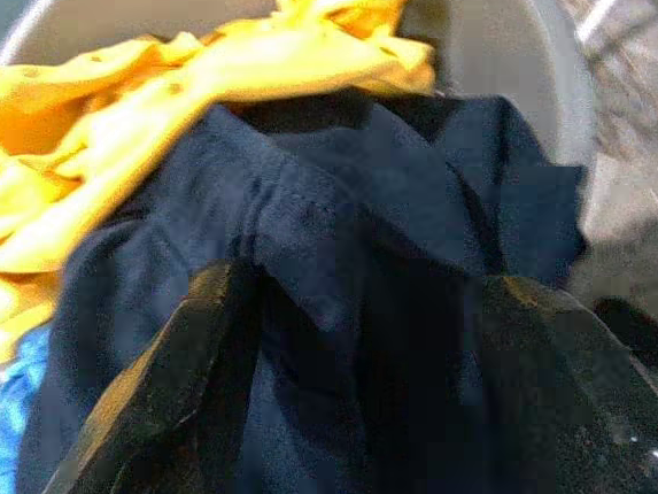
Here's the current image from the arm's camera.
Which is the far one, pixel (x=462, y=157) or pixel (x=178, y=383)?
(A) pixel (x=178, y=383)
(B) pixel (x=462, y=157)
(B) pixel (x=462, y=157)
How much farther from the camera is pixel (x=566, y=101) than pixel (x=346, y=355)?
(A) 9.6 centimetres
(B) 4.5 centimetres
(A) 9.6 centimetres
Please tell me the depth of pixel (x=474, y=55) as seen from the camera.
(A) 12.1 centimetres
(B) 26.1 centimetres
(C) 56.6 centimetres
(B) 26.1 centimetres
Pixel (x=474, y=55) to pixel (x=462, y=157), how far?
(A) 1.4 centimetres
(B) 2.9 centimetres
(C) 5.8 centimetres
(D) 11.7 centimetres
(D) 11.7 centimetres
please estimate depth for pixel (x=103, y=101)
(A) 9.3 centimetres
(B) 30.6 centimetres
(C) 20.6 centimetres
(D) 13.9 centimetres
(C) 20.6 centimetres
